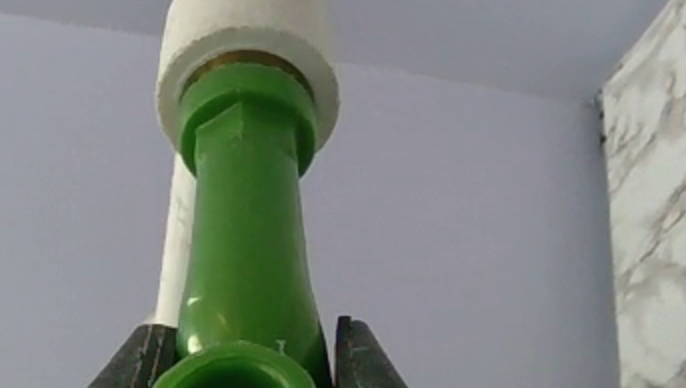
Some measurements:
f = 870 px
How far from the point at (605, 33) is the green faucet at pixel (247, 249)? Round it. The distance is about 31 inches.
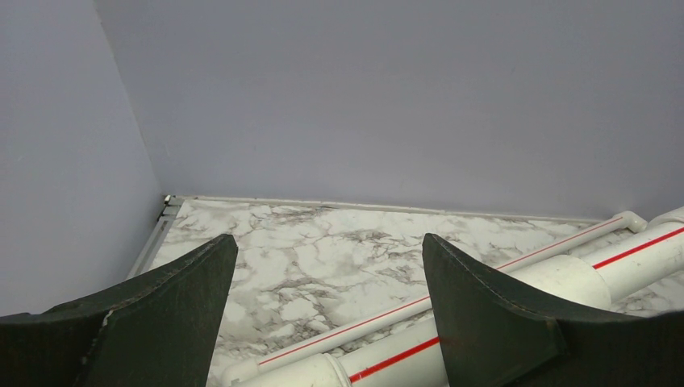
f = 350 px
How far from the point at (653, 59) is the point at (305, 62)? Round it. The distance is about 22 inches.
